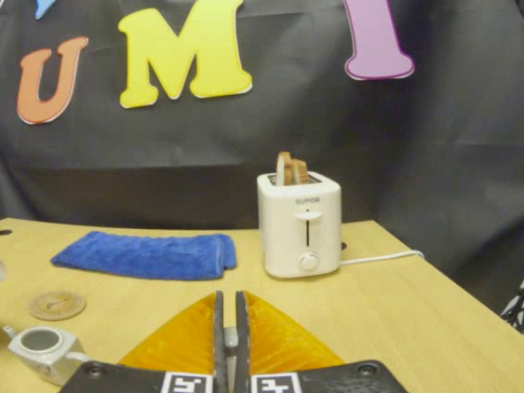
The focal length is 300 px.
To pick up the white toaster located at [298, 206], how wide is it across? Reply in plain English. 12.4 cm
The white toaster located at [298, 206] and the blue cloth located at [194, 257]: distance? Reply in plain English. Roughly 22.8 cm in a straight line.
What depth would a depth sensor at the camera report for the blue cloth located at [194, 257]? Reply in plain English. It's roughly 51.4 cm from the lens.
